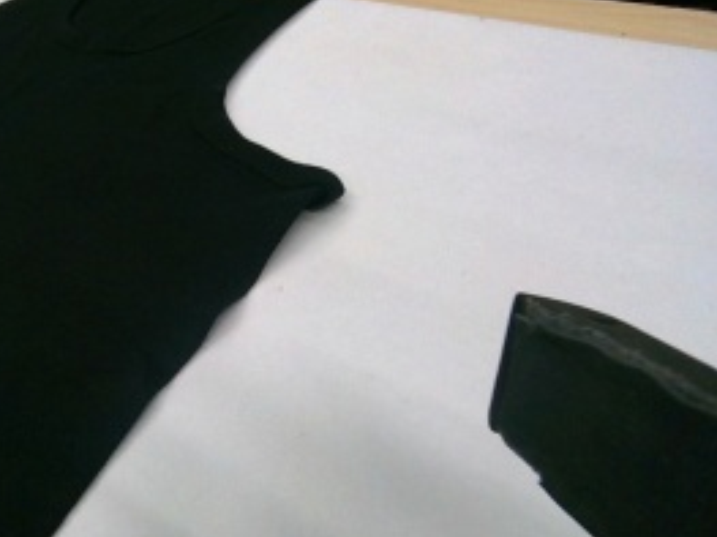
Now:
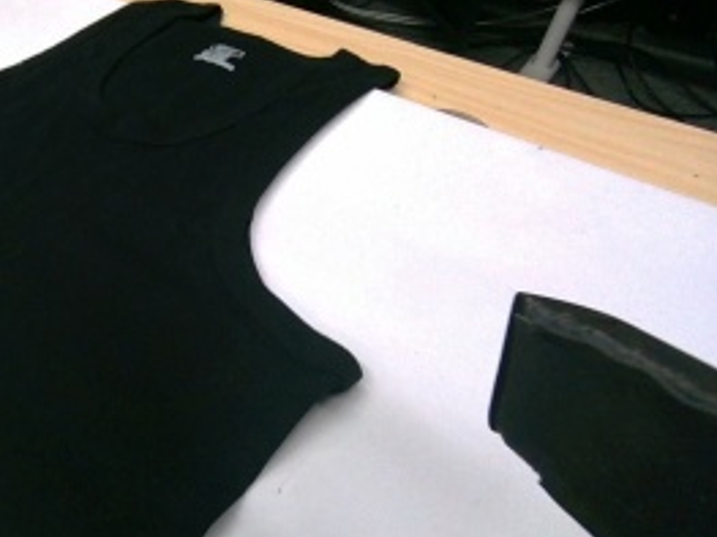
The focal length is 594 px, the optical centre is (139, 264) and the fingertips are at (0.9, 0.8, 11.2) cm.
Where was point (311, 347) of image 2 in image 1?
[293, 174]
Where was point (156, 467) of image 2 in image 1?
[160, 283]
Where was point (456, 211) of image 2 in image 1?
[413, 68]
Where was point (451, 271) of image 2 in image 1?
[414, 110]
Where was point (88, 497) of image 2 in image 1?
[97, 313]
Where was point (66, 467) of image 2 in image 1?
[73, 293]
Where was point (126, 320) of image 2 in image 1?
[115, 178]
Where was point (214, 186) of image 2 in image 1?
[186, 74]
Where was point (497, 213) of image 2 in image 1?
[450, 66]
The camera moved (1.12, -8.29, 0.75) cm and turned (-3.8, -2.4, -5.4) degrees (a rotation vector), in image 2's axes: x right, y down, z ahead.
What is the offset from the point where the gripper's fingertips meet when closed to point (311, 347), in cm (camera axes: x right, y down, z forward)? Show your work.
Match in image 1: (293, 174)
Lens distortion: small
Without the rotation = (293, 174) rotated by (3.8, 2.4, 5.4) degrees = (332, 148)
Shift in y = 148 - 347 = -199 px
Pixels from centre = 148 - 264 = -116 px
Depth = (focal length * move down - pixels from centre * move ahead) / shift = (594 * (-8.29) - (-116) * 0.75) / (-199) = (-4924.26 - (-87)) / (-199) = -4837.26 / (-199) = 24.3 cm
Right of the camera = (x - centre x) * depth / focal length = (311 - 139) * 24.3 / 594 = 7.0 cm
Down from the camera = (y - centre y) * depth / focal length = (347 - 264) * 24.3 / 594 = 3.4 cm
From the fingertips = (right, down, depth) - fingertips = (7.0, 3.4, 24.3) - (0.9, 0.8, 11.2) = (6.1, 2.6, 13.1) cm
Would closing now pinch that exact spot? no
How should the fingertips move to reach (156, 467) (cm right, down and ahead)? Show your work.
Match in image 1: (160, 283)
Lens distortion: small
Without the rotation = (160, 283) rotated by (3.8, 2.4, 5.4) degrees = (185, 247)
Shift in y = 247 - 467 = -220 px
Pixels from centre = 247 - 264 = -17 px
Depth = (focal length * move down - pixels from centre * move ahead) / shift = (594 * (-8.29) - (-17) * 0.75) / (-220) = (-4924.26 - (-12.75)) / (-220) = -4911.51 / (-220) = 22.3 cm
Right of the camera = (x - centre x) * depth / focal length = (156 - 139) * 22.3 / 594 = 0.6 cm
Down from the camera = (y - centre y) * depth / focal length = (467 - 264) * 22.3 / 594 = 7.6 cm
From the fingertips = (right, down, depth) - fingertips = (0.6, 7.6, 22.3) - (0.9, 0.8, 11.2) = (-0.3, 6.8, 11.1) cm
Would closing now pinch that exact spot? no
